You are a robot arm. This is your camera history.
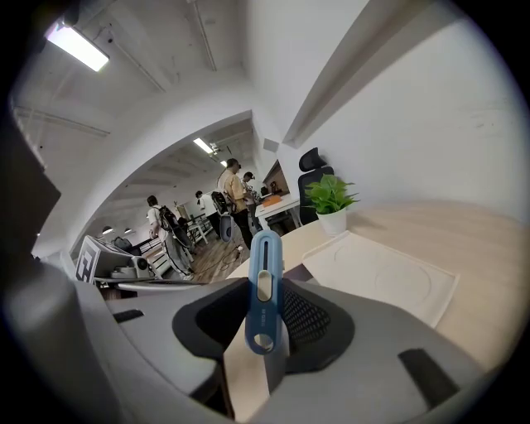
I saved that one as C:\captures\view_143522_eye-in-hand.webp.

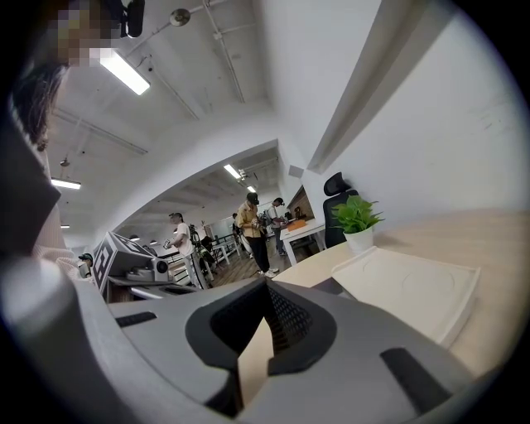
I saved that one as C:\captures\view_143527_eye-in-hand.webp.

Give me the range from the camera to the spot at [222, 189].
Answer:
about 5.01 metres
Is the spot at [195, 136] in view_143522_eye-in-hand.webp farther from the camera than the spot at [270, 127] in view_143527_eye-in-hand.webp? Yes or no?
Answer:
no
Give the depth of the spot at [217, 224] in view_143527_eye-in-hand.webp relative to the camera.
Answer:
about 5.10 metres
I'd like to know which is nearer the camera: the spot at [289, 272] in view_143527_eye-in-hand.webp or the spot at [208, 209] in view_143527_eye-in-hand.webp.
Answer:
the spot at [289, 272] in view_143527_eye-in-hand.webp
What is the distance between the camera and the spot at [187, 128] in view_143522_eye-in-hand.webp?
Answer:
about 1.41 metres
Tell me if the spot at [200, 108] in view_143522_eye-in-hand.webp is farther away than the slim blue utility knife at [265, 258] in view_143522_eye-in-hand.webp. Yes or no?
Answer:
yes
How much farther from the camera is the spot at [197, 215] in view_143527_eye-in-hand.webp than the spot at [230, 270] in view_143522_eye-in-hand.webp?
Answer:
3.17 metres
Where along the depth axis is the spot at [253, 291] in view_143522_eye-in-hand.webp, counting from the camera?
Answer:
about 0.10 metres
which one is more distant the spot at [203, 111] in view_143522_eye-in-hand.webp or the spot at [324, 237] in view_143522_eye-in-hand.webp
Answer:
the spot at [203, 111] in view_143522_eye-in-hand.webp
